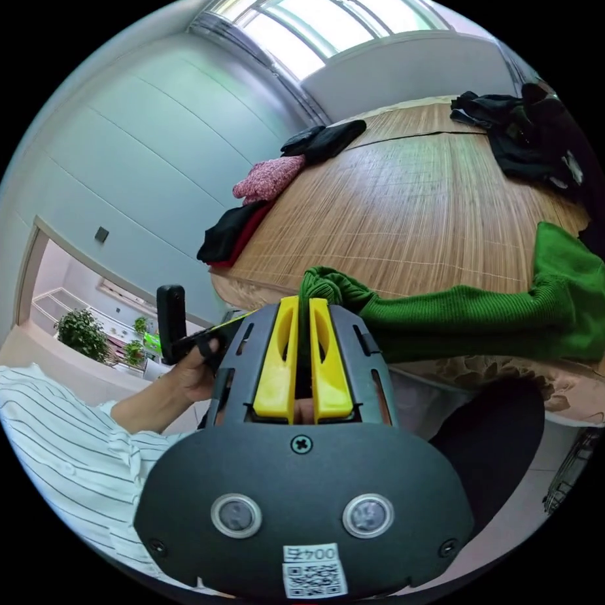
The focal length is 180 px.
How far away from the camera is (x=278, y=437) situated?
0.046 meters

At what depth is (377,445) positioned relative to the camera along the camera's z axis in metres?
0.042

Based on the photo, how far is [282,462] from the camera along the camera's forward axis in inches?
1.58

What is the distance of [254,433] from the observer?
0.155ft

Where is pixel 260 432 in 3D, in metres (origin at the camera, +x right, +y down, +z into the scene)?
(-0.013, 0.040, 0.048)

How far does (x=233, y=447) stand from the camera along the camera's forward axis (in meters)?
0.043

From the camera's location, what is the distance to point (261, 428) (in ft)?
0.161

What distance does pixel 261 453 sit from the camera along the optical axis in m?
0.042

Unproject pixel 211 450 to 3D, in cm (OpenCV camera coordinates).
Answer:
(-2.9, 4.5, 4.1)

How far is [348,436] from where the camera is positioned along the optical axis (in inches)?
1.80

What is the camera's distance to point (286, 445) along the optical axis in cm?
4.4
